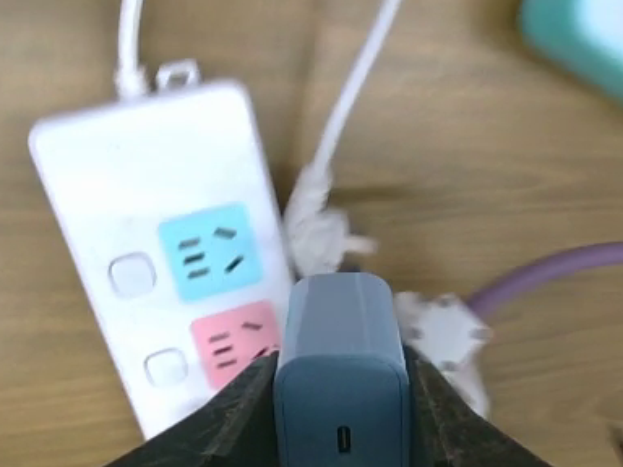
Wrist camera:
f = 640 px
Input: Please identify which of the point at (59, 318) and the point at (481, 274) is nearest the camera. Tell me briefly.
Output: The point at (59, 318), I think.
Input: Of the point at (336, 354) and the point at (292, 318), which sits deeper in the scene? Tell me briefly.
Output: The point at (292, 318), I'd say.
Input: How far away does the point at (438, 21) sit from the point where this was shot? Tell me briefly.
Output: Depth: 29.4 cm.
